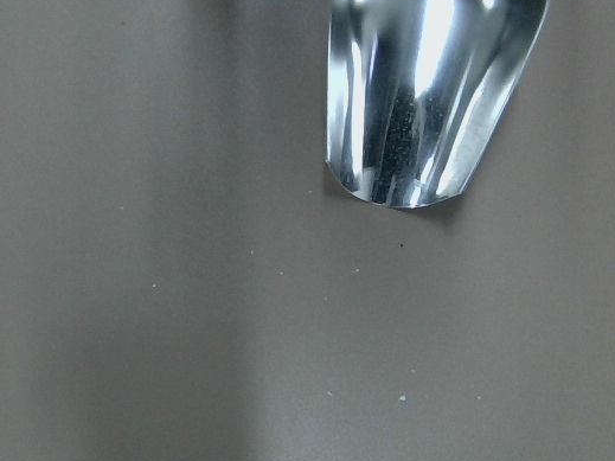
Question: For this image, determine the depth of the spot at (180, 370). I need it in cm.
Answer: 28.4 centimetres from the camera.

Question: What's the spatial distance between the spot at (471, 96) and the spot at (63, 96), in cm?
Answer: About 20.7 centimetres.

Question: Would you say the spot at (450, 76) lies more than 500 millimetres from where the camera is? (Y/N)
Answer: N.

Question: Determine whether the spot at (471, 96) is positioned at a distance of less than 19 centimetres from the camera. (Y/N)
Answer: N.

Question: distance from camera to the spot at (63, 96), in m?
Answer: The depth is 0.284 metres.

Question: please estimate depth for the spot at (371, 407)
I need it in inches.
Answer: That's 11.3 inches.

